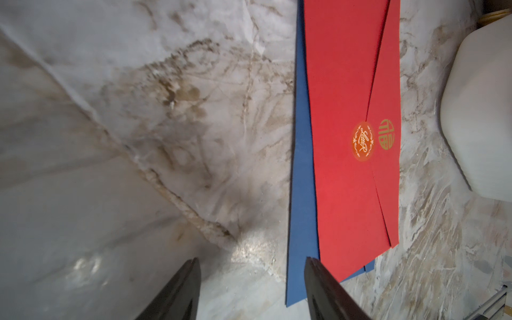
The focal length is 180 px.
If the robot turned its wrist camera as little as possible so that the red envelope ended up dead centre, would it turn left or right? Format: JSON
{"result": "right"}
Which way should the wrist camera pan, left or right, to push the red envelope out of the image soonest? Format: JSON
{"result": "left"}
